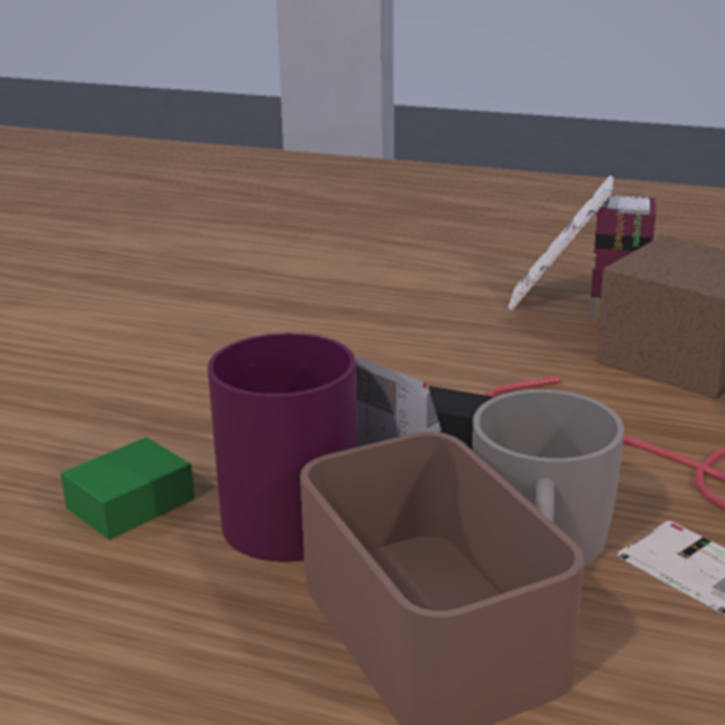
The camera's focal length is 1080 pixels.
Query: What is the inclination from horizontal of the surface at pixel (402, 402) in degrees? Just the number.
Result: 90
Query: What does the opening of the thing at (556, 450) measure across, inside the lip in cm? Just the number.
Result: 8
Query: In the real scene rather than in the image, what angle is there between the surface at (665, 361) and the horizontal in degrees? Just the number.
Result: 90
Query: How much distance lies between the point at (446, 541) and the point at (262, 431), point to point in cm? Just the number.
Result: 14
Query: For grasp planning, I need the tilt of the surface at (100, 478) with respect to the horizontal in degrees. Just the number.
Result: 0
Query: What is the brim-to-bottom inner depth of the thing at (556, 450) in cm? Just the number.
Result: 7
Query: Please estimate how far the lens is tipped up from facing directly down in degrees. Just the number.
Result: 65
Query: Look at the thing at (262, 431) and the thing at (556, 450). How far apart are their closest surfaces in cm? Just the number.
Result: 7
